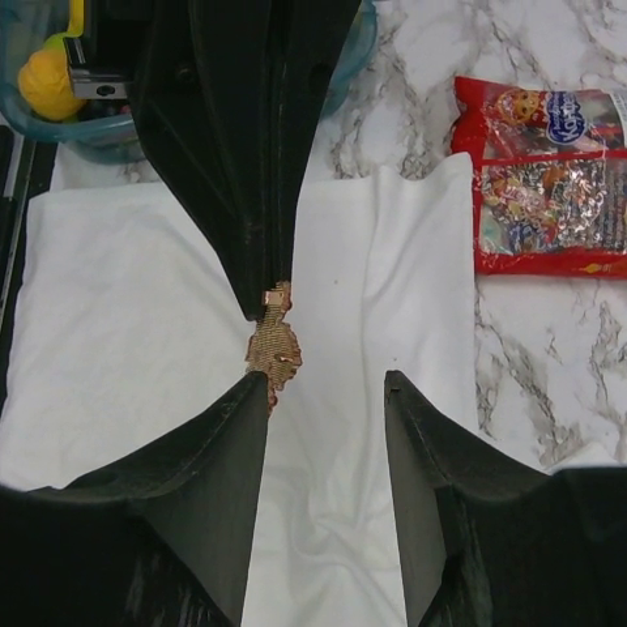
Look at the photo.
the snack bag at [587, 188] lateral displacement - Right: 221mm
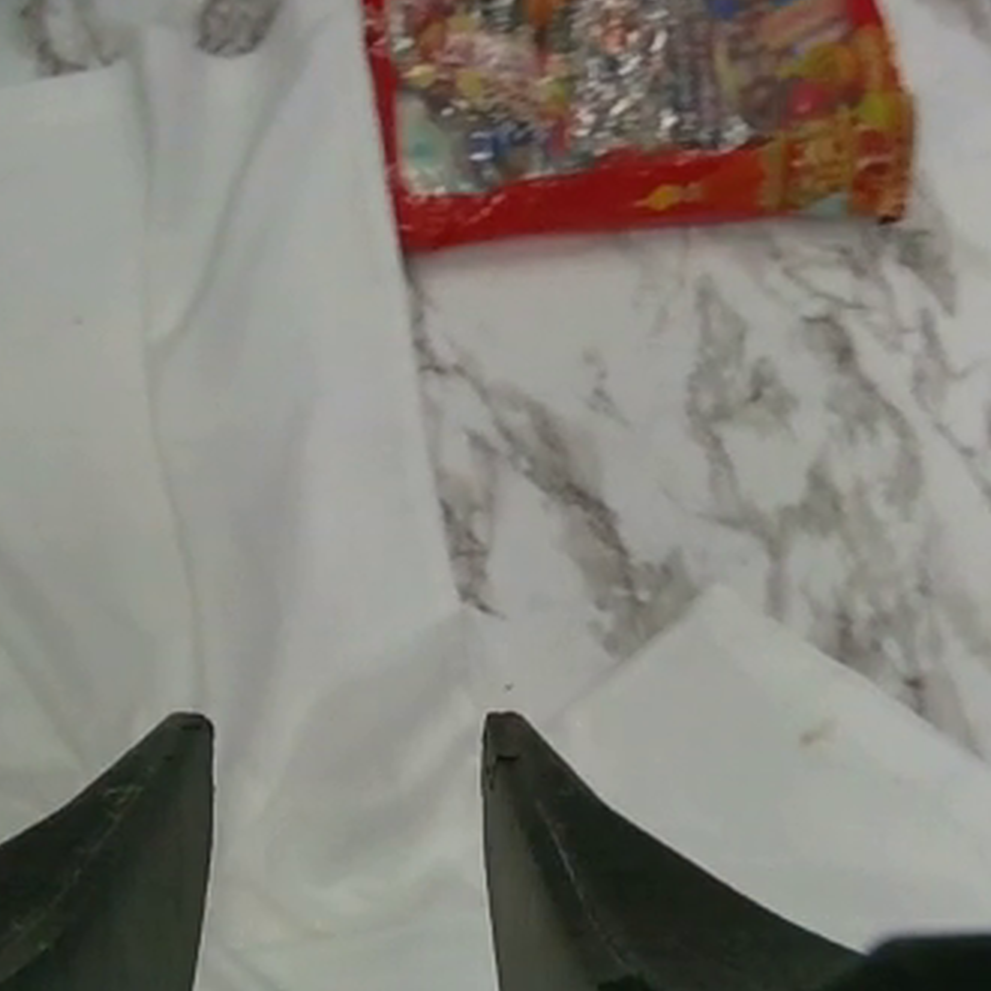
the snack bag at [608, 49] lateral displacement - Right: 90mm
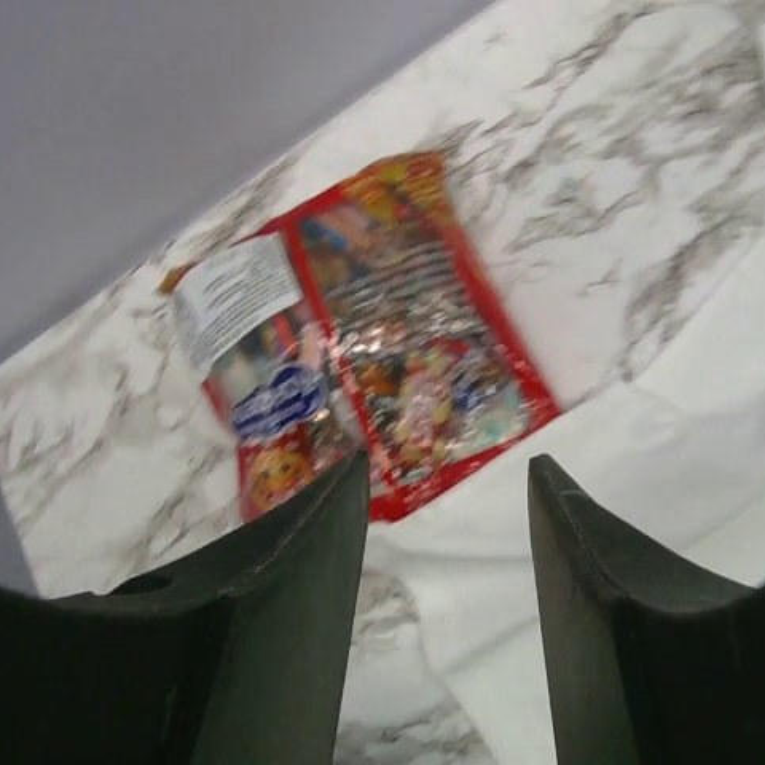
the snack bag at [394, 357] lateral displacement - Left: 40mm
